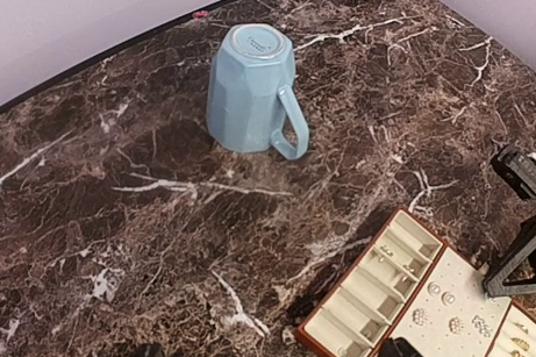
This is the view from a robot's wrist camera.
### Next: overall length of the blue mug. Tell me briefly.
I make the blue mug about 4.8 inches.

